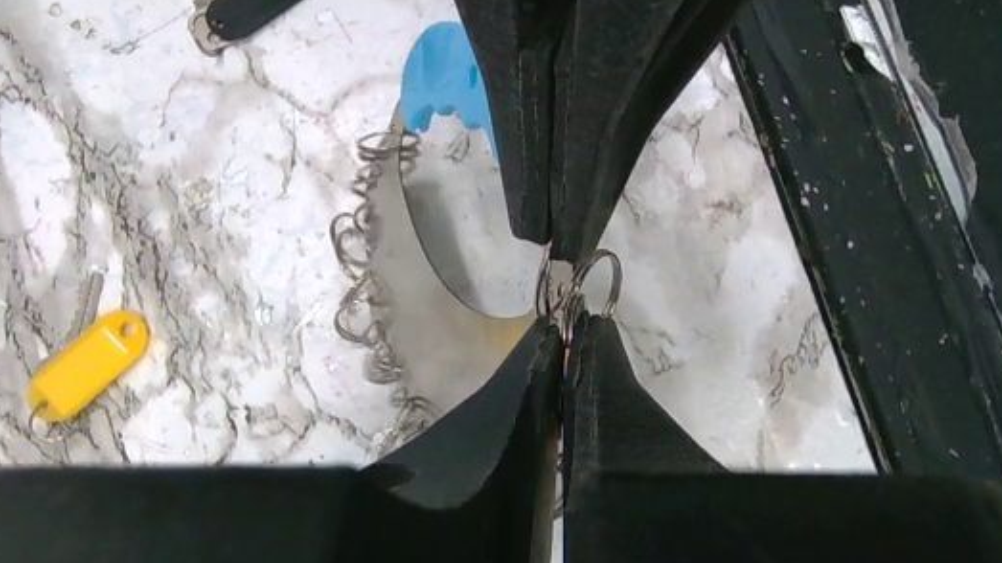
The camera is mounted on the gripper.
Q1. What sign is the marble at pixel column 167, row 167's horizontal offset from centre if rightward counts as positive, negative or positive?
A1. negative

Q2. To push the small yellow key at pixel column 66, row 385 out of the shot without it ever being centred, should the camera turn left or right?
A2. right

